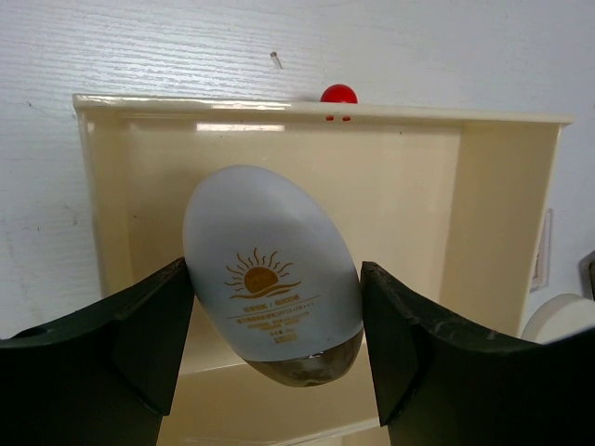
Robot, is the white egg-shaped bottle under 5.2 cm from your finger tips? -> yes
